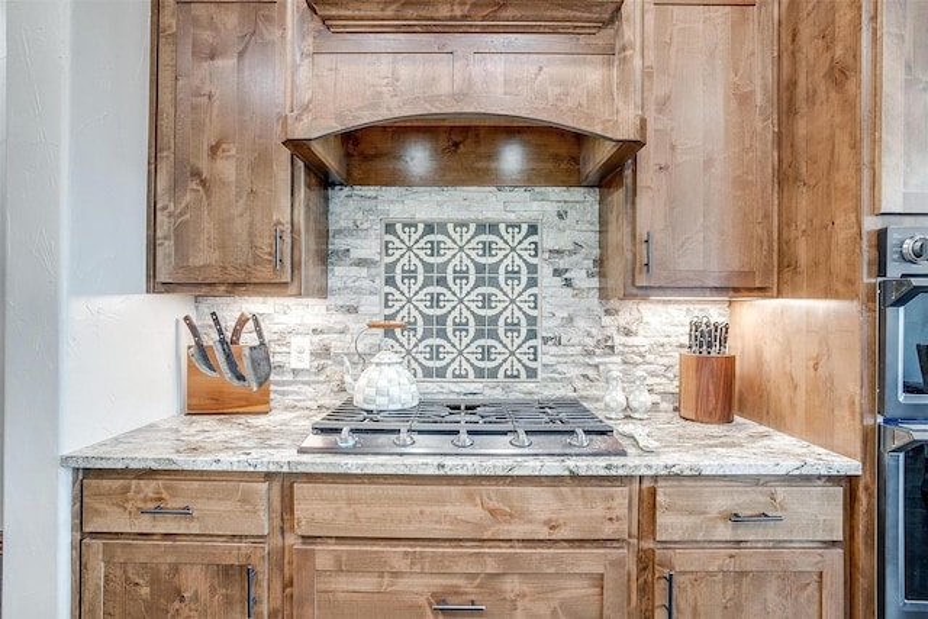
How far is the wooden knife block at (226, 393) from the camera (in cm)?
207.6
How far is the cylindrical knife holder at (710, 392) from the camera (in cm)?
197.2
